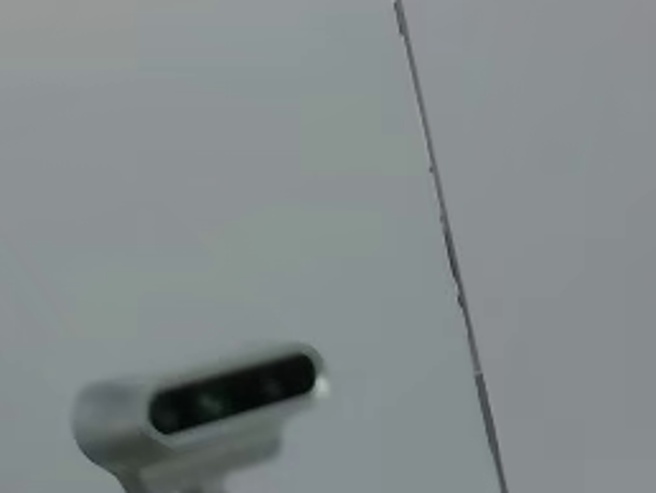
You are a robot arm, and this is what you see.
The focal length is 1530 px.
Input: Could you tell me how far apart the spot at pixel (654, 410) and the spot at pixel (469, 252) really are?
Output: 5 inches
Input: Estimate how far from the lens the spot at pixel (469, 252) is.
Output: 33 inches
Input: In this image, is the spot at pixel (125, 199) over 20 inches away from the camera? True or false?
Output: true
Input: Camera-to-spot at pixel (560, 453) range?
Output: 33 inches
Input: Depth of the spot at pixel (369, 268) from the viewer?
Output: 33 inches
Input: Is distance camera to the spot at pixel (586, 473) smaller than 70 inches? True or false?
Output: true
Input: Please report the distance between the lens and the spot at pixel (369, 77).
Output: 33 inches
